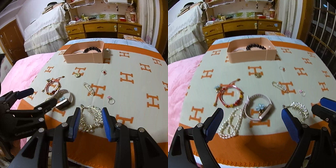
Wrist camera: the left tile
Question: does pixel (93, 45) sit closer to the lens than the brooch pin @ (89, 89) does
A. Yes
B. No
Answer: B

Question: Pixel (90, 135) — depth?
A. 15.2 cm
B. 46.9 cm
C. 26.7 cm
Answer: A

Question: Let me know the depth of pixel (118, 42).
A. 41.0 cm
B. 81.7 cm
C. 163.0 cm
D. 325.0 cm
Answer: A

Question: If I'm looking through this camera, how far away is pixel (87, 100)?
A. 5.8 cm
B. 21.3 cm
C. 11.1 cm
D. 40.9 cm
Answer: B

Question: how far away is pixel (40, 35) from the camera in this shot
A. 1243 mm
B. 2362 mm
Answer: A

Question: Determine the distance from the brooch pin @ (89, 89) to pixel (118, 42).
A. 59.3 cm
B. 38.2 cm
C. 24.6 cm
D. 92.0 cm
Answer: B

